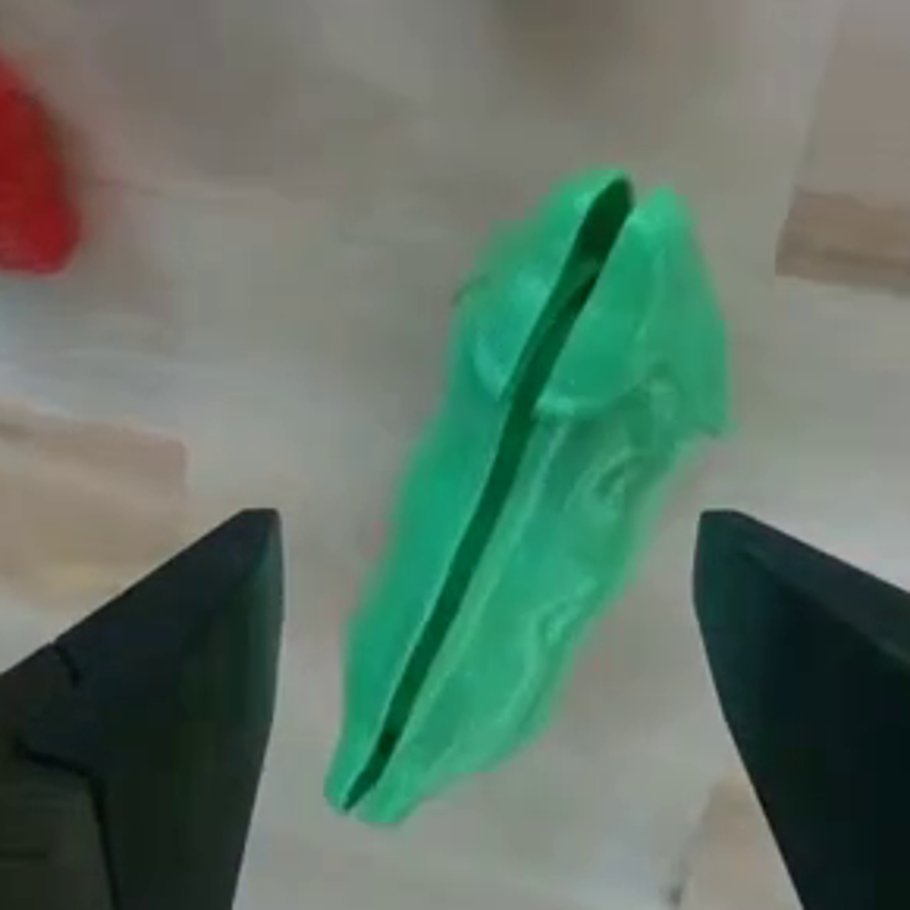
How wide do my fingers need to spread to hold the green ridged toy pea pod at x=535, y=484 in centimeters?
2.9 cm.

The green ridged toy pea pod at x=535, y=484 is how far from the camera in centimeters?
11.3 cm.

